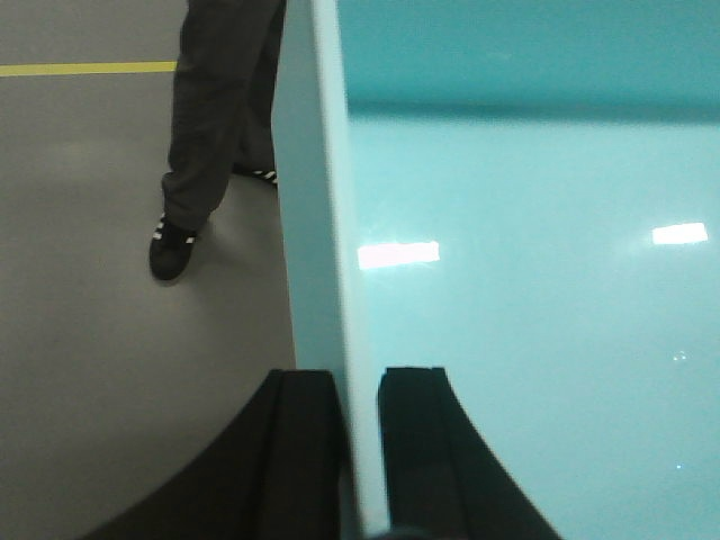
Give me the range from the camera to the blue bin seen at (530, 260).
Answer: It's roughly 9.3 inches from the lens.
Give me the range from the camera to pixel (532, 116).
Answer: It's roughly 9.4 inches from the lens.
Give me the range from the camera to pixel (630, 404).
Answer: It's roughly 9.2 inches from the lens.
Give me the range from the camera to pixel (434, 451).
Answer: It's roughly 3.4 inches from the lens.
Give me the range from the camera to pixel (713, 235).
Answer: It's roughly 9.8 inches from the lens.
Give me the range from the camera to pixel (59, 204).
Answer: It's roughly 55.0 inches from the lens.
